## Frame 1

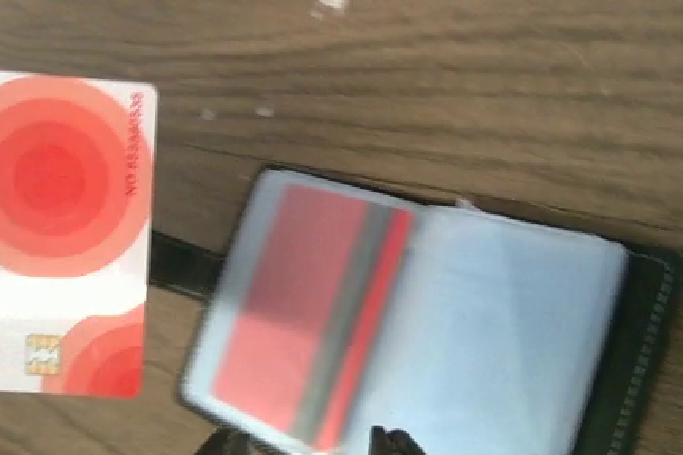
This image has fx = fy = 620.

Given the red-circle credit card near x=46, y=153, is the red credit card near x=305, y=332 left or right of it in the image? right
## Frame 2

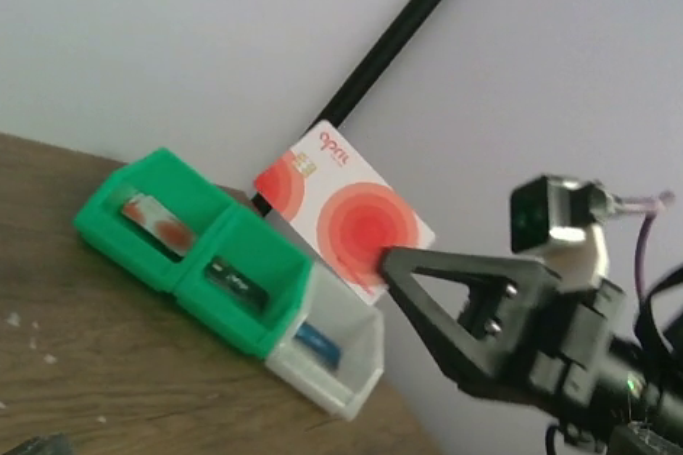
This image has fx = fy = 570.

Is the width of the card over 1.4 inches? yep
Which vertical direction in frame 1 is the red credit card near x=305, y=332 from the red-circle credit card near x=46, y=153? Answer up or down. down
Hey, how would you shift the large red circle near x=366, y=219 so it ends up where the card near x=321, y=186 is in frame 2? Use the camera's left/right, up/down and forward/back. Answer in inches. left 0.9 inches / up 0.7 inches / back 0.0 inches
